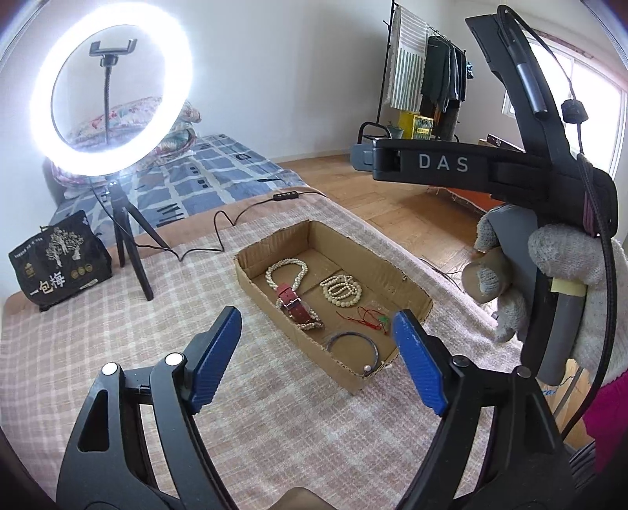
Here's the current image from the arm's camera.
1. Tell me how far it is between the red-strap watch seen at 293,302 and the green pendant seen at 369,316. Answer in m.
about 0.124 m
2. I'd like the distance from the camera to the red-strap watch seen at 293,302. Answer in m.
about 0.292 m
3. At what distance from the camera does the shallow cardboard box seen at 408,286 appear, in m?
about 0.336 m
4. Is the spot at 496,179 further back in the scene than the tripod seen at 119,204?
no
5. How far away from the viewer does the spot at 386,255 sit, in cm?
about 45.9 cm
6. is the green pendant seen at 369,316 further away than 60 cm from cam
no
